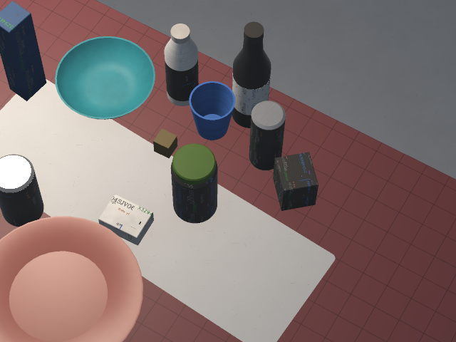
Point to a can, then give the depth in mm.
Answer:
(266, 134), 1754 mm

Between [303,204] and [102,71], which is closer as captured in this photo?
[303,204]

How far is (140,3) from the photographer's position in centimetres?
281.4

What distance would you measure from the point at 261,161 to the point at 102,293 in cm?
33.1

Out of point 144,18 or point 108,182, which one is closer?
point 108,182

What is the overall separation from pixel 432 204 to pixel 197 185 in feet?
1.297

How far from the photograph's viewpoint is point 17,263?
5.776 feet

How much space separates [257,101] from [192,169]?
20.1cm

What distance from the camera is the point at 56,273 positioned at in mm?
1756

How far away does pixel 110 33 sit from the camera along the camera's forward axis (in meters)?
1.990

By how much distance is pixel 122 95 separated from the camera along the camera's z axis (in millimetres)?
1921

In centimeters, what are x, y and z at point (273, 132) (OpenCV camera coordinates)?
(6.9, -6.0, 175.0)

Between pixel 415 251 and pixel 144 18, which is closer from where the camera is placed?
pixel 415 251

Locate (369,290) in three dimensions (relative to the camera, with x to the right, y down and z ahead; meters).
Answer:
(0.217, 0.184, 1.753)

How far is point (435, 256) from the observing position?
1.783 metres

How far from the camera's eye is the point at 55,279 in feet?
5.745

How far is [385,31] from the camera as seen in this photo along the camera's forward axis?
2780 mm

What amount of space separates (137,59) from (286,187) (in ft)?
1.204

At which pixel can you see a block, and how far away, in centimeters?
[165, 143], 184.1 centimeters
